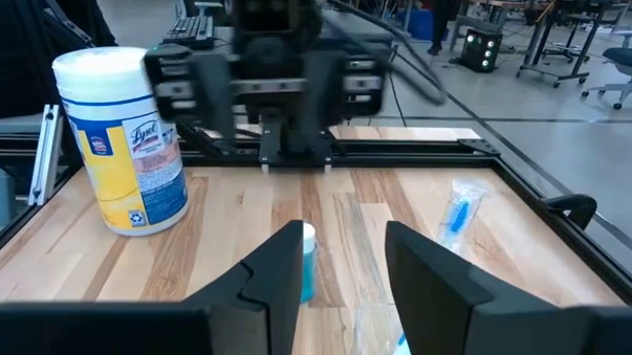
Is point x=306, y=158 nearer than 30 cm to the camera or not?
No
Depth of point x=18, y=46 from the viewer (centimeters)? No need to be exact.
74
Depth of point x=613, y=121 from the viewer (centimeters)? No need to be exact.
340
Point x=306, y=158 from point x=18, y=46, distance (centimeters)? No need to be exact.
71
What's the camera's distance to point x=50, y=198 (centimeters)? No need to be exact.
49
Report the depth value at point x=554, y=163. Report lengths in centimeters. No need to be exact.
262
